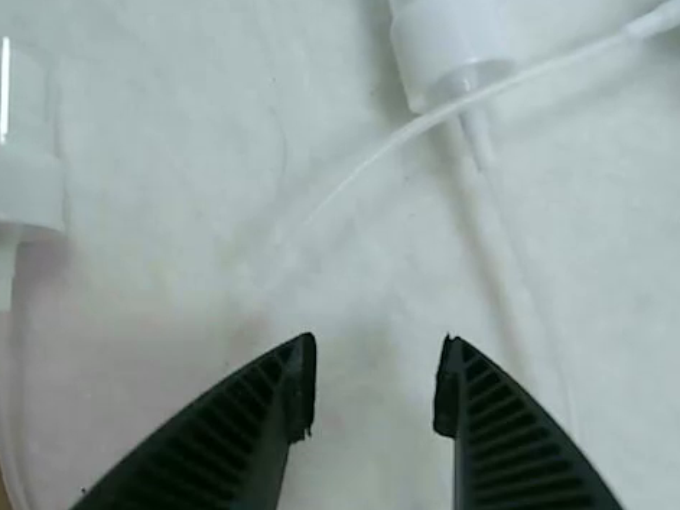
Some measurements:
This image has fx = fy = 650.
From where this photo was taken, how far away is the surface at [117, 484]? Answer in a sentence.
Judging by eye, the surface at [117, 484] is 3.5 inches from the camera.

From the camera, how far is the surface at [191, 246]? Answer in a sentence.
The picture puts the surface at [191, 246] at a depth of 6.2 inches.

Range to the surface at [208, 189]? Answer in a sentence.
The camera is separated from the surface at [208, 189] by 6.2 inches.

is the surface at [345, 429] further away than 3 inches from cam
Return a boolean.
true

The surface at [350, 335] — depth? Answer in a sentence.
The camera's distance to the surface at [350, 335] comes out to 5.9 inches.

What is the distance between the camera and the surface at [484, 304]? Answer in a sentence.
From the lens, the surface at [484, 304] is about 5.8 inches away.

